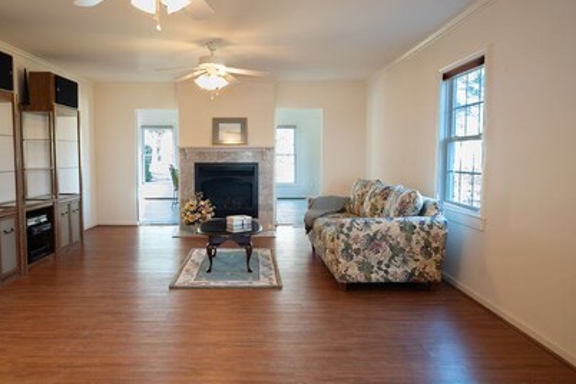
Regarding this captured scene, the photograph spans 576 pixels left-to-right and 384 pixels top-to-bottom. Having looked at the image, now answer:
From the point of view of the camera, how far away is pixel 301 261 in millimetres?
4808

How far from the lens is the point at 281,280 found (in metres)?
4.04

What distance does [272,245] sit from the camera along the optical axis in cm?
564

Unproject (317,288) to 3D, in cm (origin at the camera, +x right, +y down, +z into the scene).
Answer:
(26, 93, 382)

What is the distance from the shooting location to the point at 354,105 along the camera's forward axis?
23.5ft

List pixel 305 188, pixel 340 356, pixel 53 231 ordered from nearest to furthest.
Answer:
1. pixel 340 356
2. pixel 53 231
3. pixel 305 188

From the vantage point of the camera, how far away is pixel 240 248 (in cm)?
538

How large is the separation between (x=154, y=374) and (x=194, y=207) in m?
2.45

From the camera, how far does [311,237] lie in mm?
5040

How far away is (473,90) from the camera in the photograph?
12.6ft

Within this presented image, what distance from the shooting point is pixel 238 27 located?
3939 mm

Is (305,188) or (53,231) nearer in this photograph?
(53,231)

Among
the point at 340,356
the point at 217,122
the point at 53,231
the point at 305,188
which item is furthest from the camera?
the point at 305,188

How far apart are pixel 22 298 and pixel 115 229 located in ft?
10.8

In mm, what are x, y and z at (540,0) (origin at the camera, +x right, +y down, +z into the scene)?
(1686, -1295, 2789)

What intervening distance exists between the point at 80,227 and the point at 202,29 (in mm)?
3365

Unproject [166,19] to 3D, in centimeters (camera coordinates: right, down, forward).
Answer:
(-117, -166, 360)

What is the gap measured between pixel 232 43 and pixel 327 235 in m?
2.48

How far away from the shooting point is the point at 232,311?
125 inches

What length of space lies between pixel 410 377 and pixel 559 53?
222 cm

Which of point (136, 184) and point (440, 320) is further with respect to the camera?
point (136, 184)

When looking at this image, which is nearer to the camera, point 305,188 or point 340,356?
point 340,356

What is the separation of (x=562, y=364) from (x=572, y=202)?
3.27 feet
